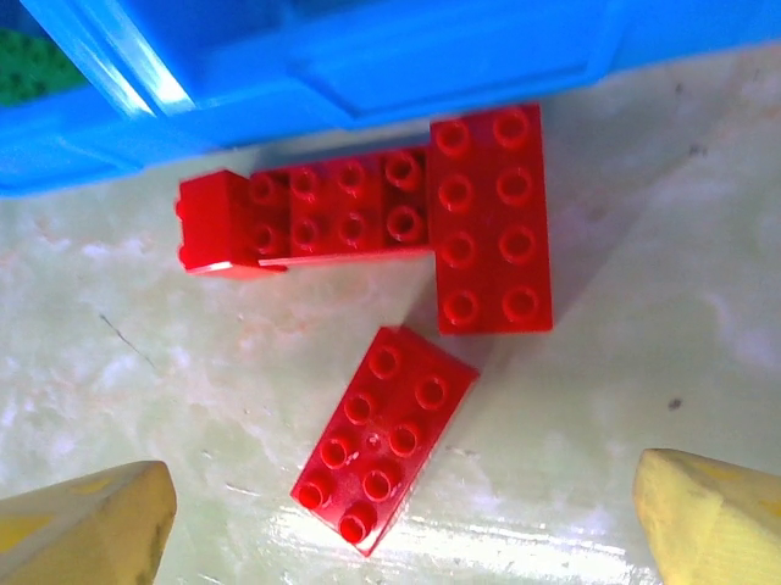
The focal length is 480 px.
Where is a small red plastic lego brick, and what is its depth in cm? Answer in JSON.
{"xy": [385, 440], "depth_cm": 14.0}
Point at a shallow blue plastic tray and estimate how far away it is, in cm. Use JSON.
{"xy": [427, 50], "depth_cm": 11.0}
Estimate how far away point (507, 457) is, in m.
0.15
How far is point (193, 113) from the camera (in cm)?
12.9
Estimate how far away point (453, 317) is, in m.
0.13
